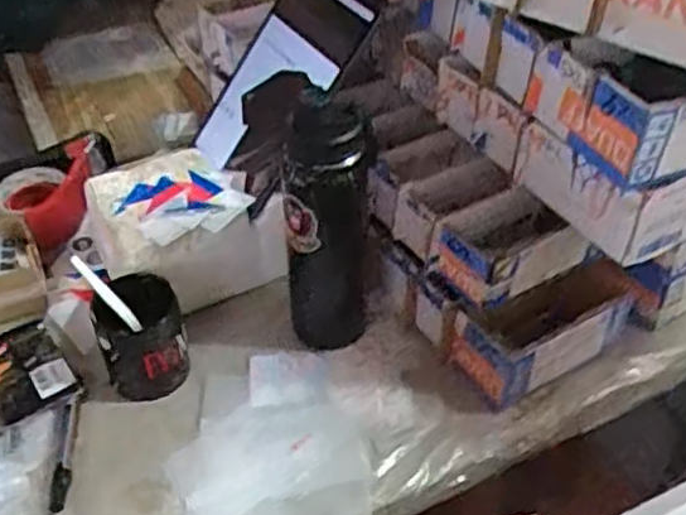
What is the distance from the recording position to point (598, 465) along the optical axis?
41.42 inches

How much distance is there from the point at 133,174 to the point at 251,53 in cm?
20.0

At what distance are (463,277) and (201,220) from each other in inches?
10.77

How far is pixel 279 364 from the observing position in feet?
2.780

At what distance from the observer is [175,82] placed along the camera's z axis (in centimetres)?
142.5

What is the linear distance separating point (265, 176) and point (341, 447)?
29.2cm

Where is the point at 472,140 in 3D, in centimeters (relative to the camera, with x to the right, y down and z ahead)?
(13.1, -11.9, 81.9)

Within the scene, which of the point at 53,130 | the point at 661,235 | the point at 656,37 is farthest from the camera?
the point at 53,130

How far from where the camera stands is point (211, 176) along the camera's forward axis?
0.890 metres

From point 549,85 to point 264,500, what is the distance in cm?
43.8

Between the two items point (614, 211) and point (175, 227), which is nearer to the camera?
point (614, 211)

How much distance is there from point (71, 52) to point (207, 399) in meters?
0.921

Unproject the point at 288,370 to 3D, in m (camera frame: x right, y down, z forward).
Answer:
(-0.058, 0.117, 0.842)

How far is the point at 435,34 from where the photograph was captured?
841 mm

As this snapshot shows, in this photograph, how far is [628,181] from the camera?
0.643 meters

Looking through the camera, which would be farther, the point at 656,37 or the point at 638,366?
the point at 638,366

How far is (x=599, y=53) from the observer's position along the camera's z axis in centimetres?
66.6

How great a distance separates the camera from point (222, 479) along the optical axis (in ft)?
2.428

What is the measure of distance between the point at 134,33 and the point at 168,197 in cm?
78.7

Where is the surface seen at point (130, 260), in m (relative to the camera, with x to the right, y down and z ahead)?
(-0.221, 0.003, 0.823)

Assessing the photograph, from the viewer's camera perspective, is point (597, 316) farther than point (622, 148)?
Yes

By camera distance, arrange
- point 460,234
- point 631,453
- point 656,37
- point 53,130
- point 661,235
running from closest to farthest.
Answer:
1. point 656,37
2. point 661,235
3. point 460,234
4. point 631,453
5. point 53,130

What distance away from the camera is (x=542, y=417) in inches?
31.47
